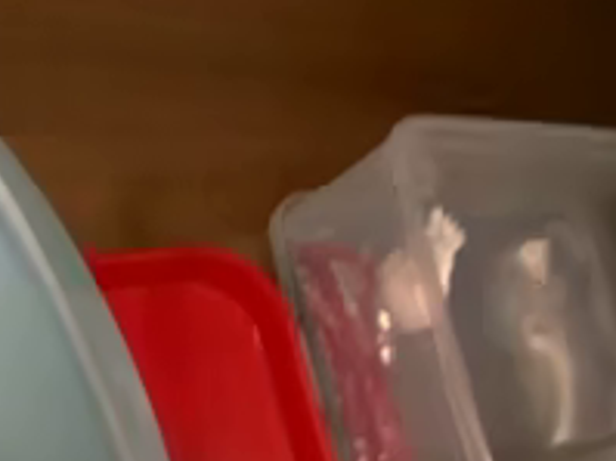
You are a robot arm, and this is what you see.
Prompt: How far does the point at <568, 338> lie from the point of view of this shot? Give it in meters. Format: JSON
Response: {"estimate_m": 0.679}

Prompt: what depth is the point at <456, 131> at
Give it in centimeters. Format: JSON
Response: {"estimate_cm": 50.1}

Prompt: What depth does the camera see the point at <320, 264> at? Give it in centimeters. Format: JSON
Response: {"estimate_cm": 51.0}

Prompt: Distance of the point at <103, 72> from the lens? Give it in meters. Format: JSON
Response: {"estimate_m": 0.503}

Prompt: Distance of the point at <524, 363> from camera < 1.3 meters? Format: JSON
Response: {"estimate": true}

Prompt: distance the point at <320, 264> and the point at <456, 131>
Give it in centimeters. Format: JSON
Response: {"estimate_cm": 9.1}

